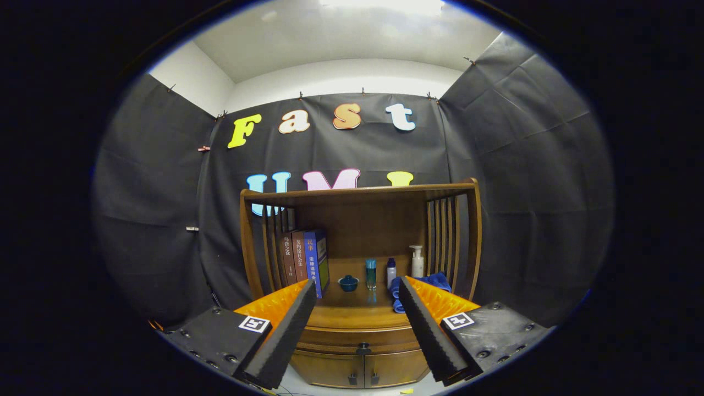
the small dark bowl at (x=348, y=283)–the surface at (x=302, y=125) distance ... 47.1 inches
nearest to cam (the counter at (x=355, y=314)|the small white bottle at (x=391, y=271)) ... The counter
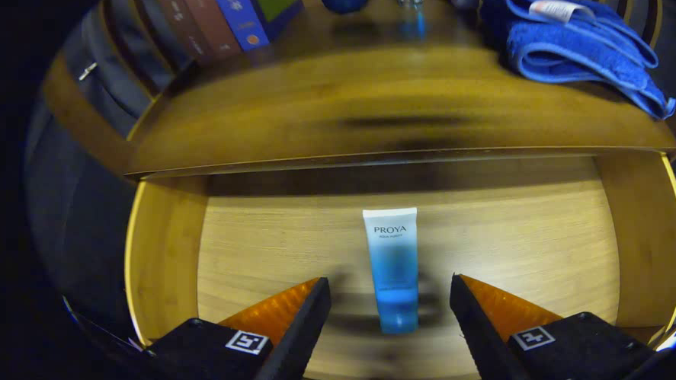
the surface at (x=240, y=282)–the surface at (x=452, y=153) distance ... 9.8 inches
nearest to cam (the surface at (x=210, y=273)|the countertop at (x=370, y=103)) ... The countertop at (x=370, y=103)
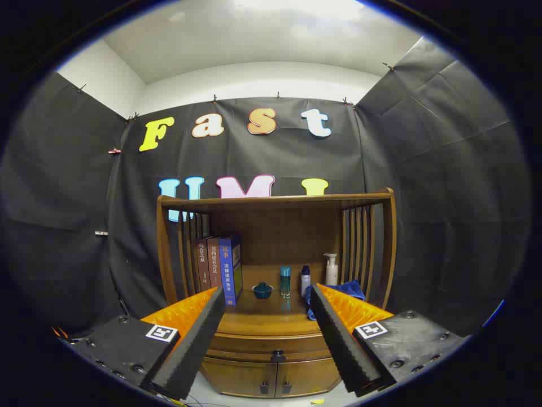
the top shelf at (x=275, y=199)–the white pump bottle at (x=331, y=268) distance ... 16.0 inches
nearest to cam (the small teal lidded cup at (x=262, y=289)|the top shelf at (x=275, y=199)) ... The top shelf
